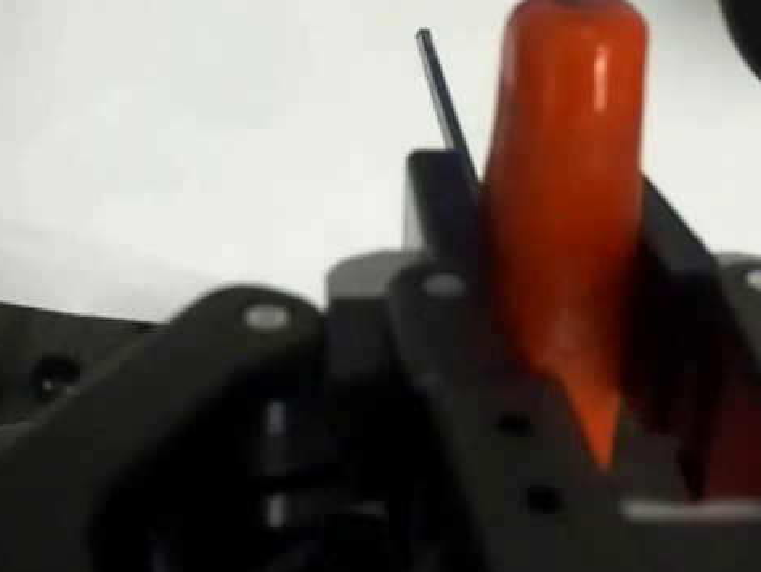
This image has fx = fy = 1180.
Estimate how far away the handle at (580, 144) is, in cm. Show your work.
Physical size ≈ 1.7 cm
Edge pixels: (491, 139), (640, 148)
Apparent size = √((640 − 491)² + (148 − 139)²) = 149 px
Depth = focal length × physical size / apparent size = 1180 × 1.7 / 149 = 13.5 cm
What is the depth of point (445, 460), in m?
0.091
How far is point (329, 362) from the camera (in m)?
0.119
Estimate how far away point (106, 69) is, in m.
0.433
